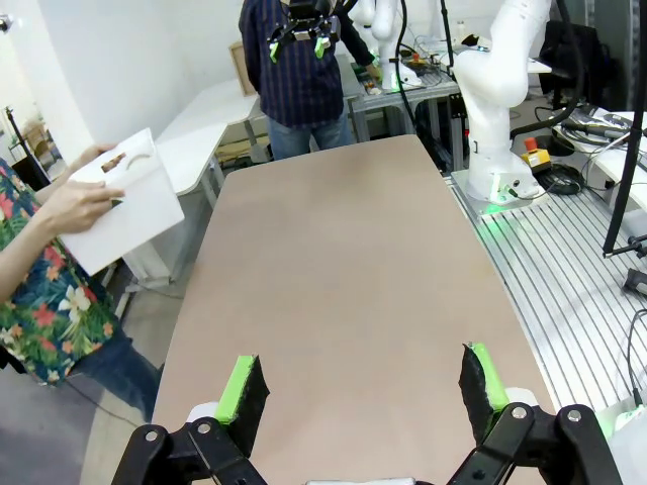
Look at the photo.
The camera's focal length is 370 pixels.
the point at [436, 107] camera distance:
89.6 in
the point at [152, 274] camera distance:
91.0 in
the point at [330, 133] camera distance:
56.9 in
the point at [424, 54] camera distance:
95.7 in
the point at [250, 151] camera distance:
124.8 in
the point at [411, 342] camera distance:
21.0 in
